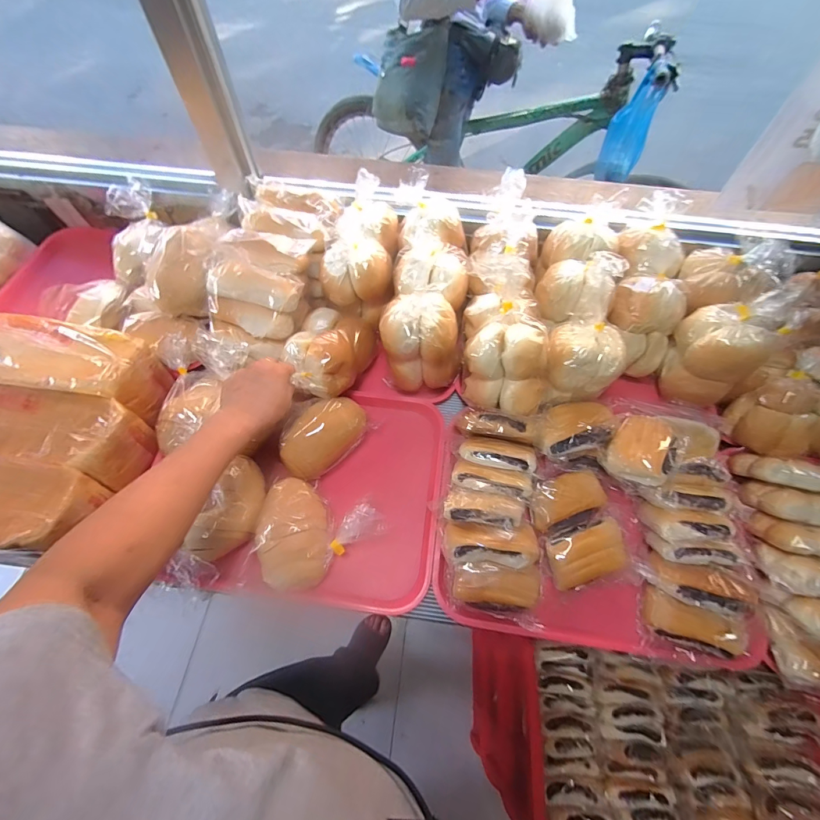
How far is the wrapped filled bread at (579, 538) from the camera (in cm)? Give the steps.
Opposite edges: (559, 473), (595, 581)
Real size ≈ 15.4 cm
Apparent size = sqrt((595 - 559)^2 + (581 - 473)^2) = 114 px
Focal length ≈ 380 px
Distance from the camera = focal length * real size / apparent size = 380 * 15.4 / 114 = 51.3 cm
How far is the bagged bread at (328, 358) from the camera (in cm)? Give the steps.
Opposite edges: (358, 317), (298, 390)
Real size ≈ 14.2 cm
Apparent size = sqrt((358 - 298)^2 + (390 - 317)^2) = 94 px
Distance from the camera = focal length * real size / apparent size = 380 * 14.2 / 94 = 57.4 cm
